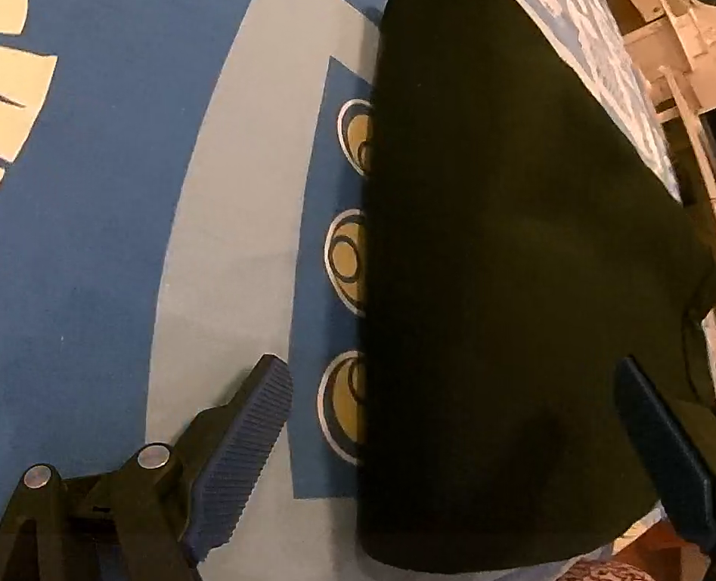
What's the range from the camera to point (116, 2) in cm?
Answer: 10.3cm.
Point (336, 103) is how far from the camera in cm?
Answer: I'd estimate 15.9cm.
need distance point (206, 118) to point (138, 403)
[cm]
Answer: I get 7.8cm.
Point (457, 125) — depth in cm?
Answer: 14.1cm from the camera.
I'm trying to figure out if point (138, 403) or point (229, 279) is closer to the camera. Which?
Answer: Point (138, 403), it seems.
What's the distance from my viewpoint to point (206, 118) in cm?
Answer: 12.0cm, roughly.
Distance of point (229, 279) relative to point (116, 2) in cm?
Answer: That's roughly 8.9cm.
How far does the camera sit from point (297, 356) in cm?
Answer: Looks like 12.4cm.
